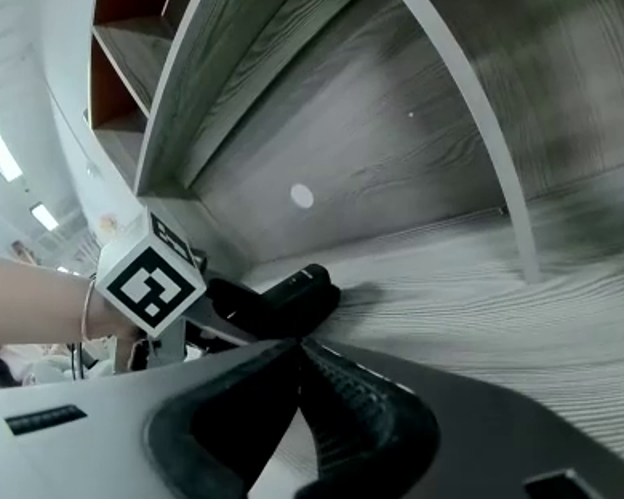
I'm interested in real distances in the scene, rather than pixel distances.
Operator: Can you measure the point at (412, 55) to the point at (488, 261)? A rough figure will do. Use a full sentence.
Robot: The vector from the point at (412, 55) to the point at (488, 261) has a length of 21 cm.
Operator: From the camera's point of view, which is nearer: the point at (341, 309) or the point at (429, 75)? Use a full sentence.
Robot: Depth-wise, of the point at (341, 309) and the point at (429, 75), the nearer is the point at (429, 75).
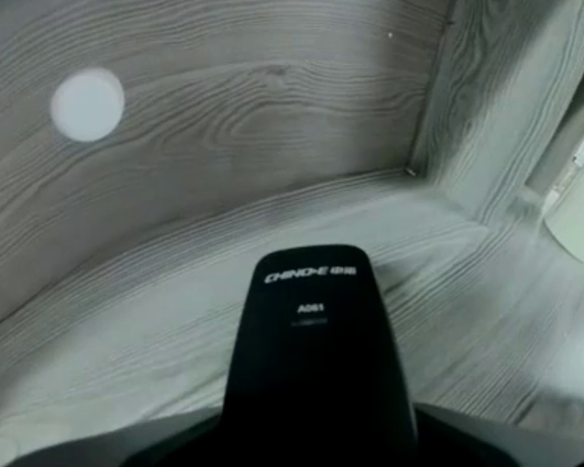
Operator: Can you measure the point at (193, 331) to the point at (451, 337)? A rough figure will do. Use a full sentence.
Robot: The vector from the point at (193, 331) to the point at (451, 337) has a length of 15 cm.
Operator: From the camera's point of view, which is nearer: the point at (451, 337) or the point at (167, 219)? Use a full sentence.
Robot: Depth-wise, of the point at (451, 337) and the point at (167, 219), the nearer is the point at (451, 337).
